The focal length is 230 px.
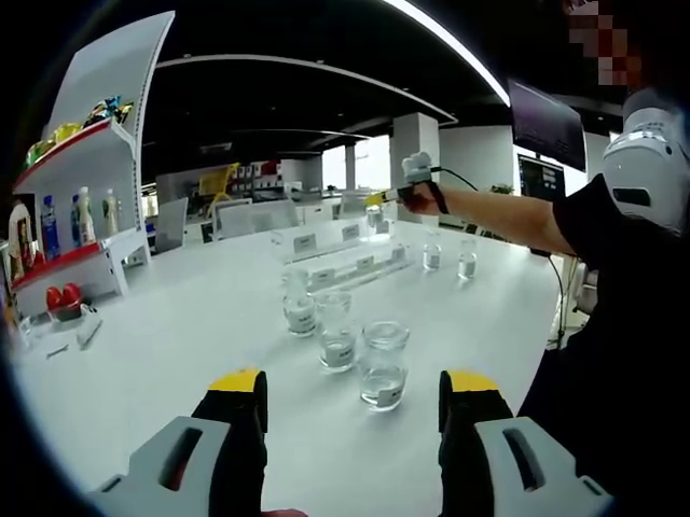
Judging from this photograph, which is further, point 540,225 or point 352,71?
point 352,71

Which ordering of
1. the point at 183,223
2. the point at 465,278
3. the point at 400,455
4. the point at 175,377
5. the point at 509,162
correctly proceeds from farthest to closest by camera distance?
the point at 509,162, the point at 183,223, the point at 465,278, the point at 175,377, the point at 400,455

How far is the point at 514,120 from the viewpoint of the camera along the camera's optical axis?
62.6 centimetres

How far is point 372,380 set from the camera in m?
0.18

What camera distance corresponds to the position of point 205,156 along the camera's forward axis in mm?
4740

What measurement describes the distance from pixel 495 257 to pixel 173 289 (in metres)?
0.95

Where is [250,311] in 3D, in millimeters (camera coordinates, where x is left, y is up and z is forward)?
(184, -91, 377)

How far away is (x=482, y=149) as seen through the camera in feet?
13.09

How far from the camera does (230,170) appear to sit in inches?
86.64

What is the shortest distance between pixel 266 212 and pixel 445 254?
3.156 ft

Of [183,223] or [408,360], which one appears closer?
[408,360]

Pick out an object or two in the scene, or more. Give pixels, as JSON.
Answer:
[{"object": "black short sleeve", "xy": [609, 232]}]

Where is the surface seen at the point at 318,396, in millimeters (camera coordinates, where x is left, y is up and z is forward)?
(36, -143, 209)

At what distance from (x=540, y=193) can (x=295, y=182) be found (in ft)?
18.61

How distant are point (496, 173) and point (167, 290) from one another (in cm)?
535.5

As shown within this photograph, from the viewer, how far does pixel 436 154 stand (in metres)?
4.21

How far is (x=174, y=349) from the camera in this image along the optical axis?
0.824 ft

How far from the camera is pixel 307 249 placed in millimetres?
452
